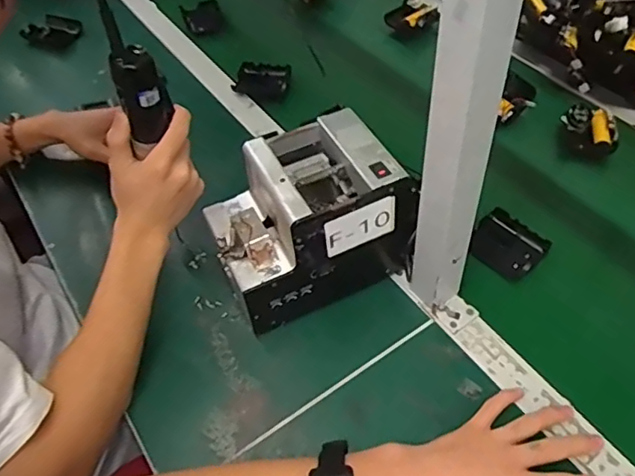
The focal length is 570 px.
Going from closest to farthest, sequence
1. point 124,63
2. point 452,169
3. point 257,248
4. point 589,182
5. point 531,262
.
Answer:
point 452,169 < point 124,63 < point 257,248 < point 531,262 < point 589,182

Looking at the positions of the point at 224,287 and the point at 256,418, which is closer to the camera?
the point at 256,418

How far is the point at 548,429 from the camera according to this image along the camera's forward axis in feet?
1.65

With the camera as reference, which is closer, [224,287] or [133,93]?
[133,93]

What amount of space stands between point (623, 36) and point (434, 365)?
0.56 meters

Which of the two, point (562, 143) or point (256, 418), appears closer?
point (256, 418)

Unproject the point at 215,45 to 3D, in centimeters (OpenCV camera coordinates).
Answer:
(-18.0, -34.2, 101.9)

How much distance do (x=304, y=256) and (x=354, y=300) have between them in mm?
108

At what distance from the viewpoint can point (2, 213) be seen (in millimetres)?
1559

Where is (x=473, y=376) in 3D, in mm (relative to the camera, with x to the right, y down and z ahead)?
(151, 135, 546)

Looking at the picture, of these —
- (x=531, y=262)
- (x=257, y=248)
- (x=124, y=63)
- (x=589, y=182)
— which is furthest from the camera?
(x=589, y=182)

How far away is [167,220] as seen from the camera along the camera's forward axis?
590mm

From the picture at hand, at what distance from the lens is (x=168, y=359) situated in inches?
23.23

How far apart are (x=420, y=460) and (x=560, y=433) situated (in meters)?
0.14

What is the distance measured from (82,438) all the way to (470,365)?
1.172ft

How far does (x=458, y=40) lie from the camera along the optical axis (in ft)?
1.22

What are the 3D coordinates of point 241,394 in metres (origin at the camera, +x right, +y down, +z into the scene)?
(-0.071, 0.150, 0.558)

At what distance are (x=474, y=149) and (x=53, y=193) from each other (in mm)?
548

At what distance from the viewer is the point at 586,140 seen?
2.434ft

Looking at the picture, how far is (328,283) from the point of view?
1.996 ft

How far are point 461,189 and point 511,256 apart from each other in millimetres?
214

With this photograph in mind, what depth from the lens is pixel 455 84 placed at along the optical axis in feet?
1.29

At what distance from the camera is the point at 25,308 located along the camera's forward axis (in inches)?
28.21
